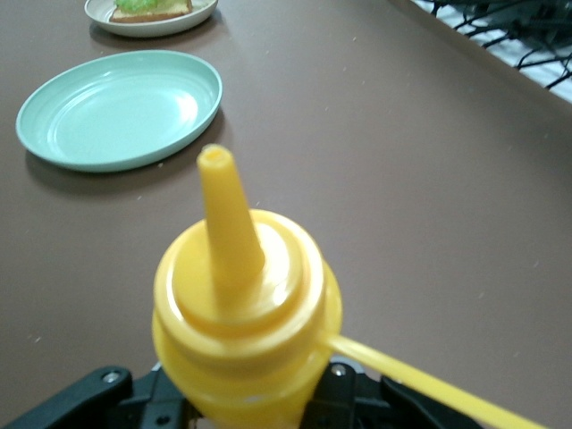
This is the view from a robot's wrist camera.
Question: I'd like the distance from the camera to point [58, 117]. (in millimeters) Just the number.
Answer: 358

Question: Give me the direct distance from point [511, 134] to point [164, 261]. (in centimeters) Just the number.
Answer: 37

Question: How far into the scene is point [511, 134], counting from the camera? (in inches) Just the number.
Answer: 14

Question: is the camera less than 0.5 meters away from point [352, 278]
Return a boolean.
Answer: True

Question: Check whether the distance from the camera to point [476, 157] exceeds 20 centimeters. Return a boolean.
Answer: True

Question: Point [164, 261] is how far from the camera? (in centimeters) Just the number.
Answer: 9

